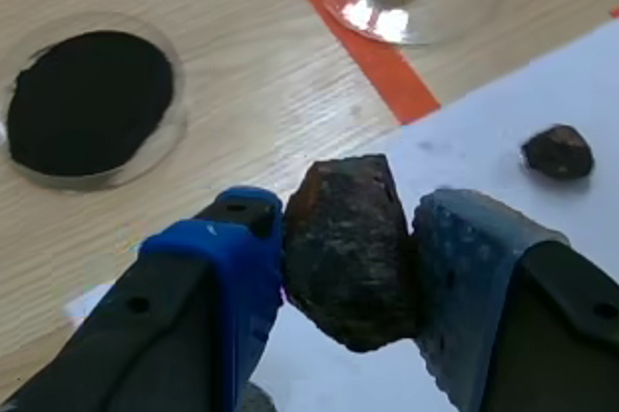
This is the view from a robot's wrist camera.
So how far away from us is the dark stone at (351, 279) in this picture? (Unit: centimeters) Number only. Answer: 14
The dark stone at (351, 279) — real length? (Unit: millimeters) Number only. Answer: 38
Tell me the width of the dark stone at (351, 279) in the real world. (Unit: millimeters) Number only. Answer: 24
